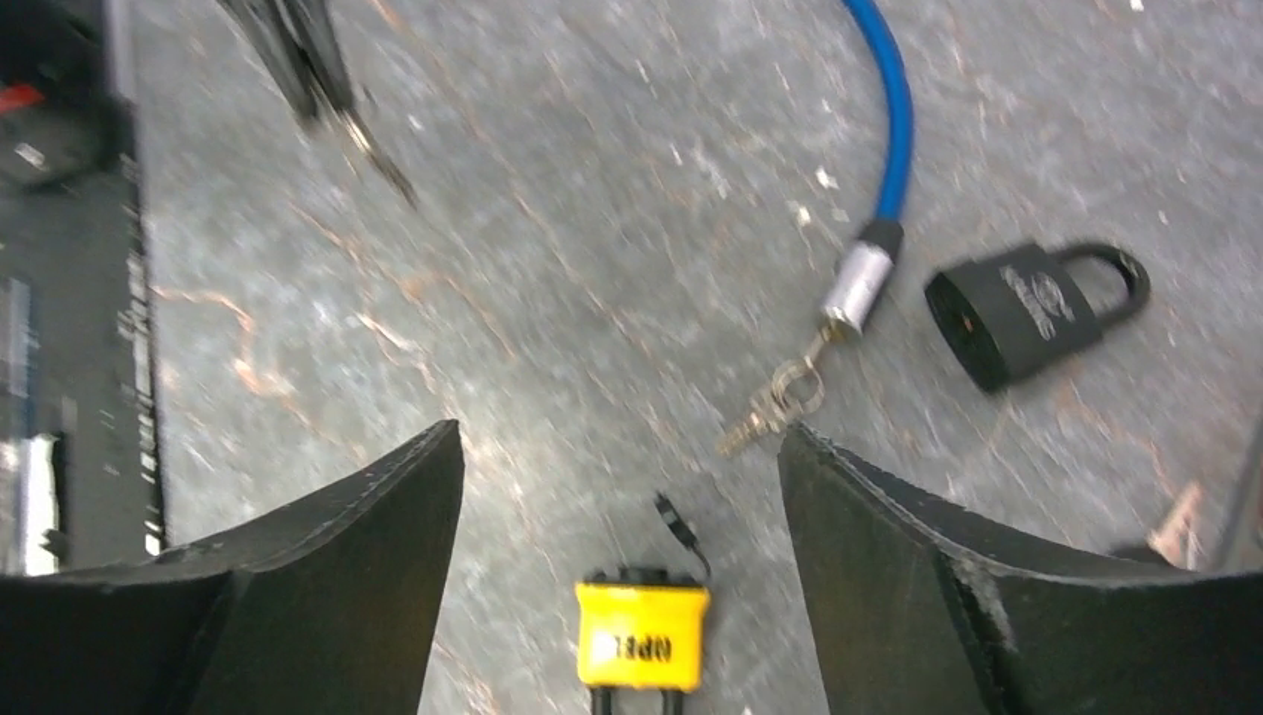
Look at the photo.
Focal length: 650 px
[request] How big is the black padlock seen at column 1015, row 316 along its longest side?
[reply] 8.8 cm
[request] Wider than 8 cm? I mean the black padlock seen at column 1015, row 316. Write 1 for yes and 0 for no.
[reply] 0
